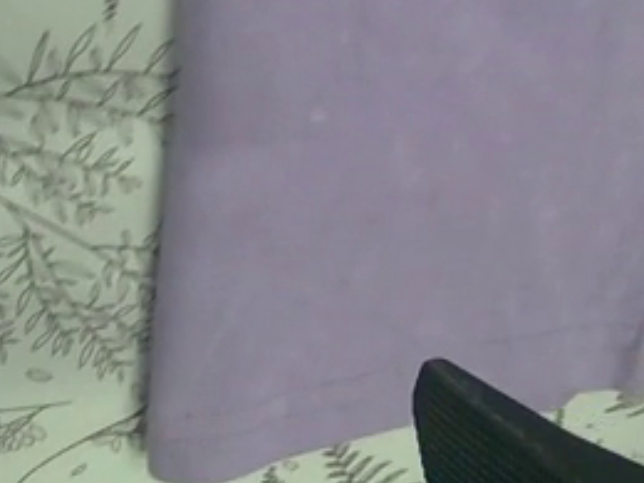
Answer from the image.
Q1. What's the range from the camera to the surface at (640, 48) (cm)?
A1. Approx. 22.0 cm.

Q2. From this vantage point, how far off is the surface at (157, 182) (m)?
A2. Approx. 0.189 m.

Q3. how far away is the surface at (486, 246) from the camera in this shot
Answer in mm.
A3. Approx. 237 mm.

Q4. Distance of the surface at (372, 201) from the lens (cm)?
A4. Approx. 21.5 cm.

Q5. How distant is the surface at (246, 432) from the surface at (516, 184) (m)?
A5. Approx. 0.087 m.

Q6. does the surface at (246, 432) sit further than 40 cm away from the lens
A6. No.

